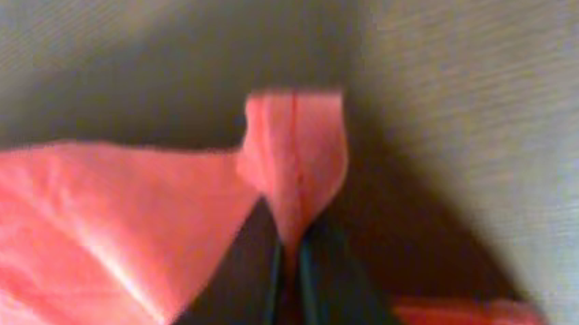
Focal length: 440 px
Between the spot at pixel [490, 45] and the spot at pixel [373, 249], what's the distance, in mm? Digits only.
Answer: 84
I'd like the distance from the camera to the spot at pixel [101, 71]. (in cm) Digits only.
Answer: 21.0
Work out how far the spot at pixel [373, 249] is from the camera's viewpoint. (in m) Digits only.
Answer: 0.170
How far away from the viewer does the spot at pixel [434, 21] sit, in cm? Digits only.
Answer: 13.6
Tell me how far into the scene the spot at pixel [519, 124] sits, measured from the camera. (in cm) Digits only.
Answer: 13.4
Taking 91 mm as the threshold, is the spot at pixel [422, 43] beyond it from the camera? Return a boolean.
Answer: True
